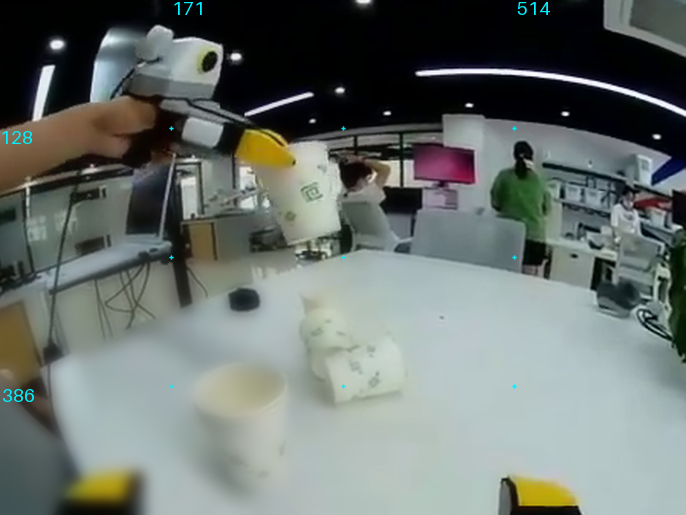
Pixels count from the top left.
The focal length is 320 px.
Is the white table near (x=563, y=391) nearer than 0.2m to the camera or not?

Nope.

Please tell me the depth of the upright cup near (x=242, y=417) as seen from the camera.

0.181m.

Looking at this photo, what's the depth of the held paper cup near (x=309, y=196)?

0.282m.

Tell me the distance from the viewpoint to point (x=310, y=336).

0.395m.

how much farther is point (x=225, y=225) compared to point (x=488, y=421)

4.509m.

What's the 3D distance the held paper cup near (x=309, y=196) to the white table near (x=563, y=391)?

0.404m.

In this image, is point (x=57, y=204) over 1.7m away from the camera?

Yep.

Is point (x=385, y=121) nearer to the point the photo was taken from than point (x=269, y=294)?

Nope.

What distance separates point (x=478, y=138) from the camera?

4.629m.

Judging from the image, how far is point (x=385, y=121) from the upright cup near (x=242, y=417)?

5.818m.

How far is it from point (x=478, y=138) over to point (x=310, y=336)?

5.219m.

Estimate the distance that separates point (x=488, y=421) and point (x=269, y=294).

0.579m.

